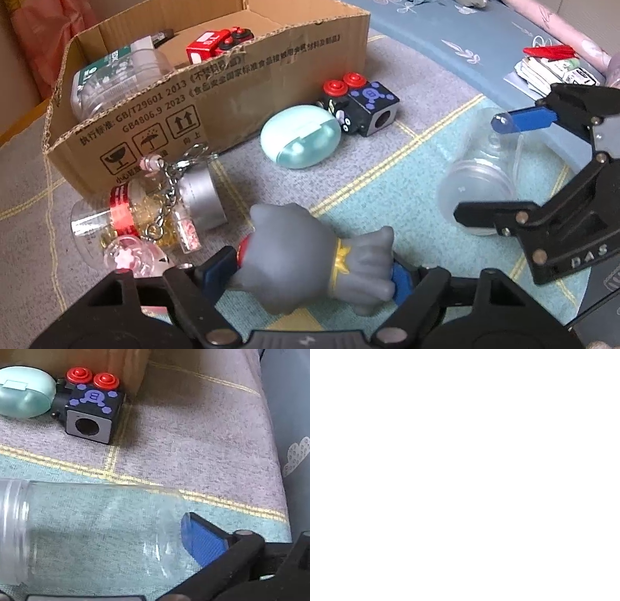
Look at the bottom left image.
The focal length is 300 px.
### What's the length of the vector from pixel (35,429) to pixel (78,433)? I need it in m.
0.032 metres

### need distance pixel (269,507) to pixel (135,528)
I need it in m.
0.107 metres

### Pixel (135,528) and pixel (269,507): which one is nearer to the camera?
pixel (135,528)

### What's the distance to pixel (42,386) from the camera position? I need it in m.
0.210 metres

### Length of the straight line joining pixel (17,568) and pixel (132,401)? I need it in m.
0.175 metres

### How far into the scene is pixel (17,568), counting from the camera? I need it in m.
0.110 metres

